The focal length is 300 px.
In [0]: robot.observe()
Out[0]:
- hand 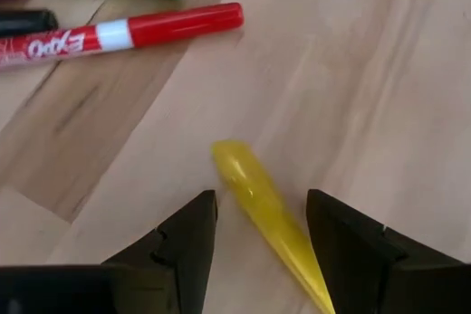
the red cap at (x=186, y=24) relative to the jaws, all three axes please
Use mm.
Left 31mm, up 62mm, forward 32mm.
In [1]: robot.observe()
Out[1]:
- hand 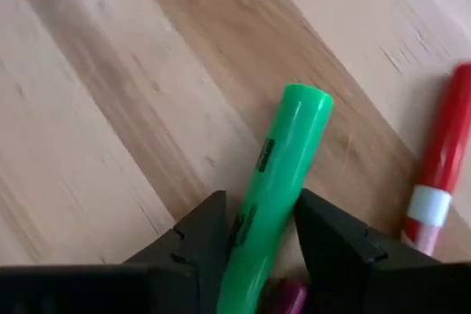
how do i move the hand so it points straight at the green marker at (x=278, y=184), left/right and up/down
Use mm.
Right 2mm, up 17mm.
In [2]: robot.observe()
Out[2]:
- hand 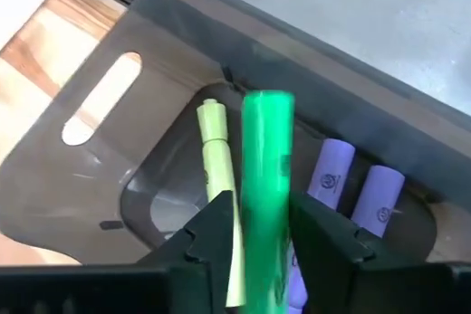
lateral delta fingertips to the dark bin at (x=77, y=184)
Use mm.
Left 125mm.
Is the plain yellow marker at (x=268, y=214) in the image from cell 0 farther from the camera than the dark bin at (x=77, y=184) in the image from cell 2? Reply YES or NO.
NO.
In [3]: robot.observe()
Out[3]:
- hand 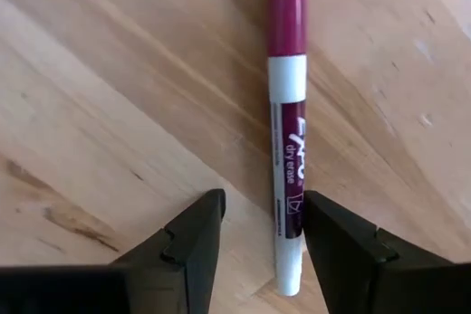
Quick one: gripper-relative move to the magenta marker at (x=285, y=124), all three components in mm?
Right 3mm, up 34mm, back 15mm.
